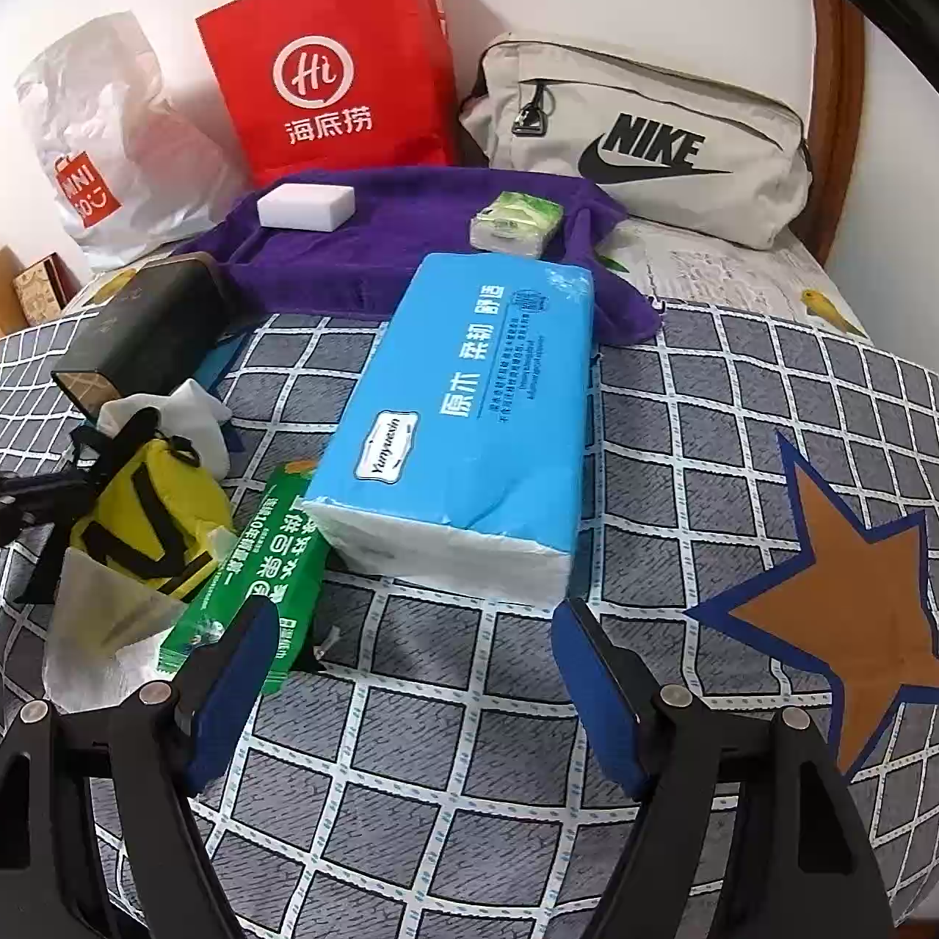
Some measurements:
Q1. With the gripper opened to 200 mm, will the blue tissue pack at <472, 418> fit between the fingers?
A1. Yes

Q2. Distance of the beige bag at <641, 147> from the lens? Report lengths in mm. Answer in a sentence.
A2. From the lens, the beige bag at <641, 147> is about 270 mm away.

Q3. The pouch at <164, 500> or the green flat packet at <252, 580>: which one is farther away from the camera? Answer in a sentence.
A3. Between the pouch at <164, 500> and the green flat packet at <252, 580>, the greater distance from the camera belongs to the pouch.

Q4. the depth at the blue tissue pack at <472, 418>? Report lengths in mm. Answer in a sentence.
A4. The depth of the blue tissue pack at <472, 418> is 145 mm.

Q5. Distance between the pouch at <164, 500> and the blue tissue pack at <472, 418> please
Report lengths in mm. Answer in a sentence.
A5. The direct distance between the pouch at <164, 500> and the blue tissue pack at <472, 418> works out to 139 mm.

